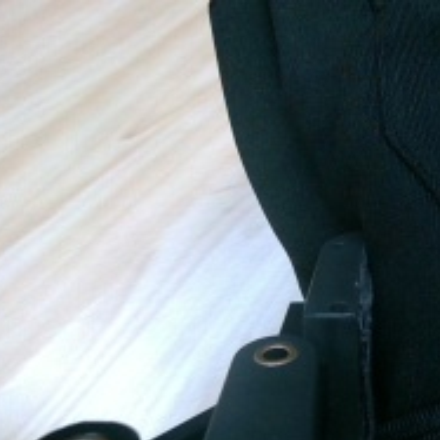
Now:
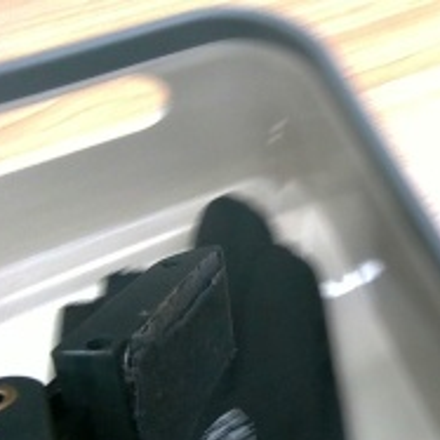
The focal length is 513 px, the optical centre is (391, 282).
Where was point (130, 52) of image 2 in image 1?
out of view
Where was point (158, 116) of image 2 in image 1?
out of view
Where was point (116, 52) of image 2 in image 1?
out of view
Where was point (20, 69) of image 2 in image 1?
out of view
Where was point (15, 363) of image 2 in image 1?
out of view
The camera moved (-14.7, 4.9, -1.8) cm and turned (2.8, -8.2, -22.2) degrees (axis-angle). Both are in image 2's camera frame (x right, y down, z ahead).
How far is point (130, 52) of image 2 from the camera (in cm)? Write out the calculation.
Match in image 1: out of view, so can't triangulate
Estimated depth: about 17.7 cm
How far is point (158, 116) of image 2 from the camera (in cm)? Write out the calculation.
Match in image 1: out of view, so can't triangulate
Estimated depth: about 20.8 cm
